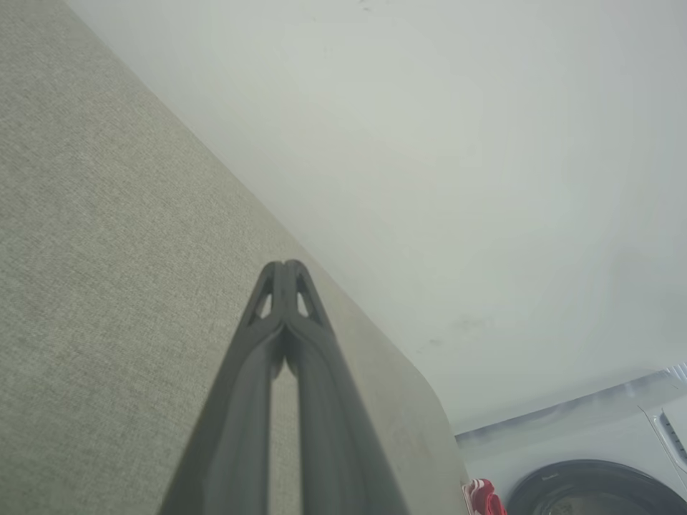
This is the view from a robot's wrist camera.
Is the garment located at [482, 496] more remote from the camera than the spot at pixel [686, 119]?
Answer:
No.
Camera-to-spot at pixel [157, 149] range?
Answer:
~293 mm.
What's the distance from my viewpoint to the spot at pixel [366, 335]?
Answer:
~511 mm.
Is the spot at pixel [46, 348] at less than 60 mm from the camera?
Answer:
No.
